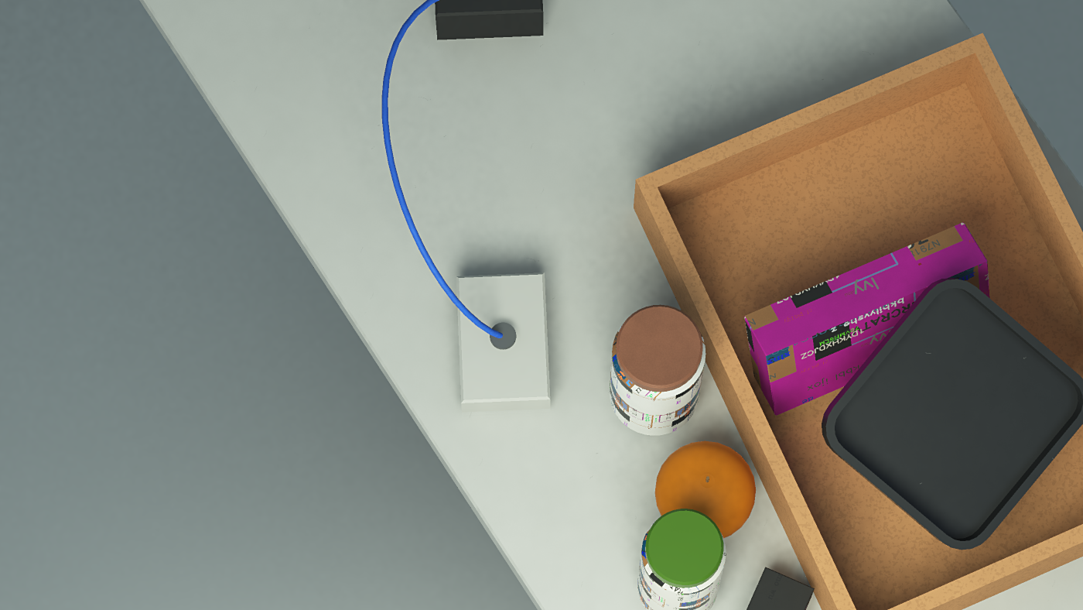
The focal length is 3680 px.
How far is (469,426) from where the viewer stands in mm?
2890

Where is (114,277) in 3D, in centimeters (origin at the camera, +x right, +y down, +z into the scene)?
(-42.9, -2.8, 369.5)

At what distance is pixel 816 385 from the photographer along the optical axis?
286.4cm

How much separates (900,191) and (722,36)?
193 millimetres

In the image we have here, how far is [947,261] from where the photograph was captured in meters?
2.829

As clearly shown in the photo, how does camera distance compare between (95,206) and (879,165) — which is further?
(95,206)

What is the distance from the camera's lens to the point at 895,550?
2.860 meters

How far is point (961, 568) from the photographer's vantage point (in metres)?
2.856

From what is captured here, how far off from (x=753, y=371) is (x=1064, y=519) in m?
0.268

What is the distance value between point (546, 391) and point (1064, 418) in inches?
15.73

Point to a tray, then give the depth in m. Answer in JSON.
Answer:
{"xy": [955, 413], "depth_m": 2.808}

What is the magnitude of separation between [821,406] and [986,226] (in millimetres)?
200

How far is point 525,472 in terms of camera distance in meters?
2.880

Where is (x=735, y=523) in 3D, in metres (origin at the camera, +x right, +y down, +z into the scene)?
(0.148, 0.167, 2.818)

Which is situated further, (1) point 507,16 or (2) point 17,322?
(2) point 17,322

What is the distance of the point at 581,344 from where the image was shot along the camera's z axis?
9.542 feet

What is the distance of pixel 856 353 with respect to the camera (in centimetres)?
285.2

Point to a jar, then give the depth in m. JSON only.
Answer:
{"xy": [657, 370], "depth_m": 2.753}

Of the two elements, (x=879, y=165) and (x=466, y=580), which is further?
(x=466, y=580)
